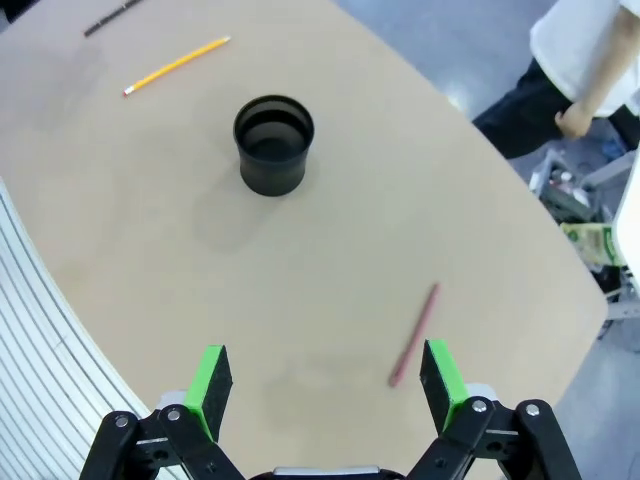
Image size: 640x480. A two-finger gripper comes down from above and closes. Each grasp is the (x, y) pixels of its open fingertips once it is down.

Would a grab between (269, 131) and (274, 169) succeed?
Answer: No

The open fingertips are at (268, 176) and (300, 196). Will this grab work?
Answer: No

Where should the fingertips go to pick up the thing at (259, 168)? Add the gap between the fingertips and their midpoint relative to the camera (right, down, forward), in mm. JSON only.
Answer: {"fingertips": [[232, 164], [312, 170]], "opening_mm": 87, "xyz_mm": [-51, -86, 379]}

